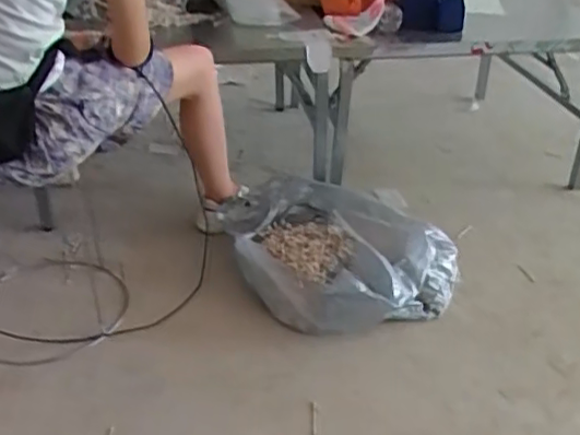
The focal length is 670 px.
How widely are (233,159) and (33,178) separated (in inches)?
39.65

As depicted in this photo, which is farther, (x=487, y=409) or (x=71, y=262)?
(x=71, y=262)

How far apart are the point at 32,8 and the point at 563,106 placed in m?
1.449

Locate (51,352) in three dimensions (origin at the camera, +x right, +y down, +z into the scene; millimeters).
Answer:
(-480, 272, 1334)

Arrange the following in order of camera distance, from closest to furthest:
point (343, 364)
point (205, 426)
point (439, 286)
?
1. point (205, 426)
2. point (343, 364)
3. point (439, 286)

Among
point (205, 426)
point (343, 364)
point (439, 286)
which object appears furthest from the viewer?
point (439, 286)

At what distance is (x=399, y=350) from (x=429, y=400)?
0.432 ft

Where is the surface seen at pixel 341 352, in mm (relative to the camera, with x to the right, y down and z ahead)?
(106, 279, 1379)

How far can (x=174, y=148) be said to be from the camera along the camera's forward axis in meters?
2.025

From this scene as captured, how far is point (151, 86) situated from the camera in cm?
130.1

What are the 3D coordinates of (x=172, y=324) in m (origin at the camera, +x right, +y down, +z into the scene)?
(-0.249, 0.225, 1.404)

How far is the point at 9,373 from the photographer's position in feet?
4.246

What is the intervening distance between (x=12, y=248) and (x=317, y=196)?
79.3cm

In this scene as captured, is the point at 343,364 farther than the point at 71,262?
No

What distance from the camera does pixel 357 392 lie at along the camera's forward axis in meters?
1.263

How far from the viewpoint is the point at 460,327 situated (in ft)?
4.746

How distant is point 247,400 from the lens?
126.0 centimetres

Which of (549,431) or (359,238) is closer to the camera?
(549,431)

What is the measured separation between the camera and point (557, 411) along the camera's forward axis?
1.270 meters

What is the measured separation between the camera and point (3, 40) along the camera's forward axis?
1.000 metres

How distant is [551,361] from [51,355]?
999 millimetres

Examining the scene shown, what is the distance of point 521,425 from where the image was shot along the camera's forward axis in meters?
1.282

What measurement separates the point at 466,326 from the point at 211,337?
1.815 ft
